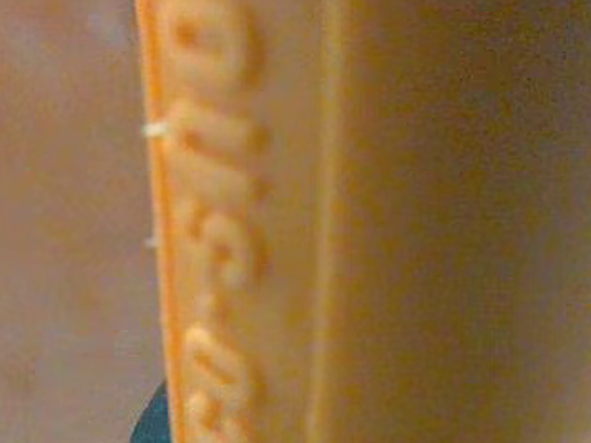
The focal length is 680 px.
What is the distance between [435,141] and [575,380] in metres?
0.024

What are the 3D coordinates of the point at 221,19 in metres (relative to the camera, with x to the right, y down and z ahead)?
(-0.006, -0.015, 0.050)

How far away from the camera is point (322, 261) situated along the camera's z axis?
53 mm

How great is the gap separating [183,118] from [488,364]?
3.2cm

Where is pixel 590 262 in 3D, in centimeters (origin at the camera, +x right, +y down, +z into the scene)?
(2.2, 0.3, 5.1)

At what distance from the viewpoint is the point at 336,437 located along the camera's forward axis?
2.29 inches

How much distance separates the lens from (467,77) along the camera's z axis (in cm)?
4.6

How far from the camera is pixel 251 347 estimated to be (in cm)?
6.0

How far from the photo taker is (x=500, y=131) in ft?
0.155

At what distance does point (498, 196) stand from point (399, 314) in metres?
0.012

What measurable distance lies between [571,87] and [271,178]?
2.2cm

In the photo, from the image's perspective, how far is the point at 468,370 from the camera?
5.4cm

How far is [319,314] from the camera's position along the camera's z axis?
0.180 feet

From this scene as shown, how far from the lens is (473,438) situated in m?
0.057

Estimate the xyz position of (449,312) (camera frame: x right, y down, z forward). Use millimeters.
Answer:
(12, 7, 52)

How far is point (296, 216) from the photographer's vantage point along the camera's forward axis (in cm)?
5.3

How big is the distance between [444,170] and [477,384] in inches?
0.72
